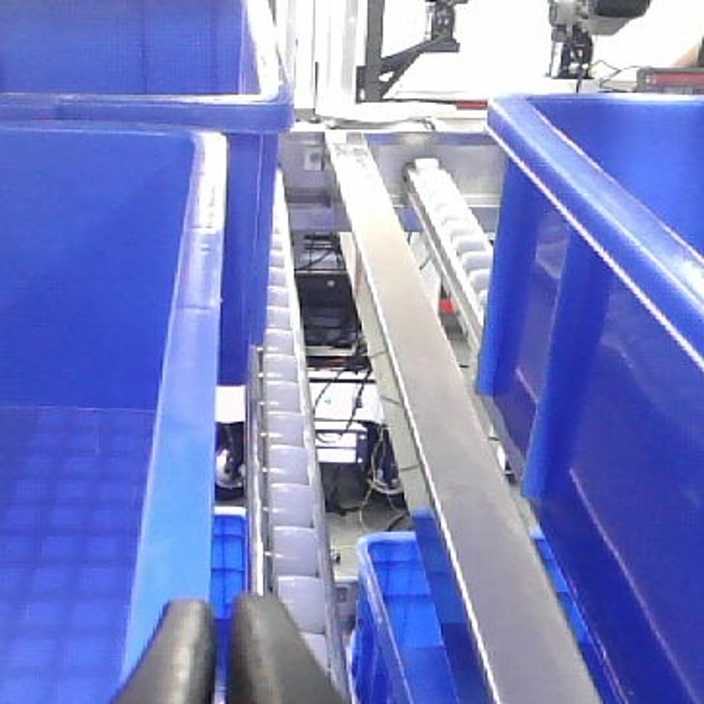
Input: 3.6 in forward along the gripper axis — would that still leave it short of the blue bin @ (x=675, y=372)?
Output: yep
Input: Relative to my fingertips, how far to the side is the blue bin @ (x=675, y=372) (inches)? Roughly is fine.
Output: right 6 in
